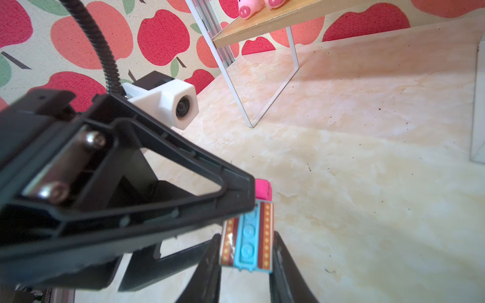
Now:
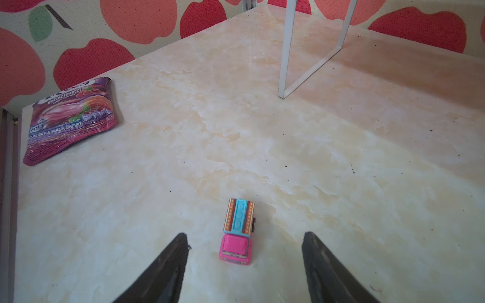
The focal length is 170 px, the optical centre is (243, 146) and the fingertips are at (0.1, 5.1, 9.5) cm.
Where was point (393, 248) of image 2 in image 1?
[346, 229]
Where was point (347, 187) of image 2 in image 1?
[304, 185]
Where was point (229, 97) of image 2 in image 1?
[213, 141]
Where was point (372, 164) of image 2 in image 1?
[326, 157]
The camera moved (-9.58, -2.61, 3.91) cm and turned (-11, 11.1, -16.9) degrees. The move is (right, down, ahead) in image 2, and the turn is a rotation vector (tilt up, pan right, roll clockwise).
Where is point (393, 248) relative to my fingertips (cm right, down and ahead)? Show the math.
Match in image 1: (346, 229)
Lens distortion: small
Without the rotation = (346, 229) rotated by (11, -11.1, 16.9) degrees = (281, 205)
Parallax in x = 281 - 393 = -112 px
Pixels from centre = 281 - 243 = 38 px
Depth = (focal length * move right - pixels from centre * move ahead) / parallax = (170 * (-9.58) - 38 * 3.91) / (-112) = (-1628.6 - 148.58) / (-112) = -1777.18 / (-112) = 15.9 cm
Right of the camera ~ 14.1 cm
Down from the camera ~ 9.0 cm
From the fingertips = (right, down, depth) - fingertips = (14.1, 9.0, 15.9) - (0.1, 5.1, 9.5) = (14.0, 3.9, 6.4) cm
Between the fingers? no
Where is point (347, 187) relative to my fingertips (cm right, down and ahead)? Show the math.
Match in image 1: (304, 185)
Lens distortion: small
Without the rotation = (304, 185) rotated by (11, -11.1, 16.9) degrees = (260, 161)
Parallax in x = 260 - 347 = -87 px
Pixels from centre = 260 - 243 = 17 px
Depth = (focal length * move right - pixels from centre * move ahead) / parallax = (170 * (-9.58) - 17 * 3.91) / (-87) = (-1628.6 - 66.47) / (-87) = -1695.07 / (-87) = 19.5 cm
Right of the camera ~ 11.9 cm
Down from the camera ~ 4.4 cm
From the fingertips = (right, down, depth) - fingertips = (11.9, 4.4, 19.5) - (0.1, 5.1, 9.5) = (11.8, -0.7, 10.0) cm
Between the fingers? no
